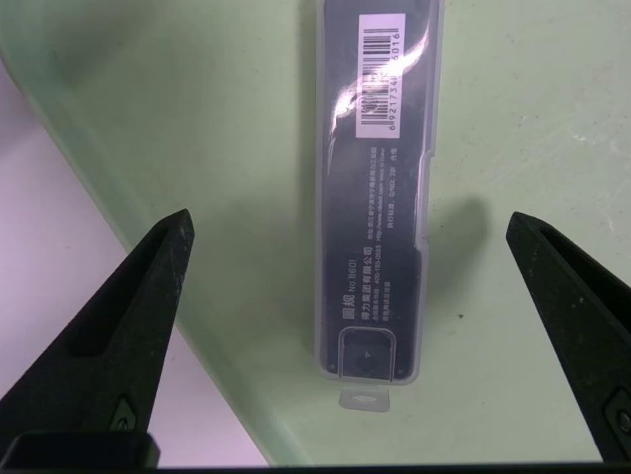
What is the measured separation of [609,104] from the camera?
0.13m

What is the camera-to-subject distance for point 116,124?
0.15 metres

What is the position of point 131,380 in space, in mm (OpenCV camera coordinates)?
(-35, 27, 80)

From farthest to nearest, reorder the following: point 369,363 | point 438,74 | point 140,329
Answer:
1. point 369,363
2. point 438,74
3. point 140,329

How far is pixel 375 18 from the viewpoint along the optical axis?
12.0 centimetres

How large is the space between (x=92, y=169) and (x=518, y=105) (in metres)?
0.15

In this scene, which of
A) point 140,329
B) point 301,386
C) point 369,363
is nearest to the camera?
point 140,329

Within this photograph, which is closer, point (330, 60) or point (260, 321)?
point (330, 60)

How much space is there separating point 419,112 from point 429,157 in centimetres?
1.3

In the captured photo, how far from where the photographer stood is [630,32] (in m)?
0.12

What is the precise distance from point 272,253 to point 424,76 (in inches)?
3.04

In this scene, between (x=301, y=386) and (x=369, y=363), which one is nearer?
(x=369, y=363)

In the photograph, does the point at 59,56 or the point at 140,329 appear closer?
the point at 140,329

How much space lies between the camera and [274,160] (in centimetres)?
14.7

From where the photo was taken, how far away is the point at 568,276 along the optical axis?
3.66 inches

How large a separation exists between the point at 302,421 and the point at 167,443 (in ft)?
0.20

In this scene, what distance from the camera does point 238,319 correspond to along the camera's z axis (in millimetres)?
161

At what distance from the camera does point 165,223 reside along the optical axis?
114mm

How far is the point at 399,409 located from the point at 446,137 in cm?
10.0

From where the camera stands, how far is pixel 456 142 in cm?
13.7

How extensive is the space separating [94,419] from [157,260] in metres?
0.04

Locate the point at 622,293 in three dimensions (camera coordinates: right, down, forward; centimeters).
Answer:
(6.4, 1.2, 8.7)

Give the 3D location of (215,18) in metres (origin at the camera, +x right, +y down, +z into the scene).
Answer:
(-0.033, -0.072, 0.140)
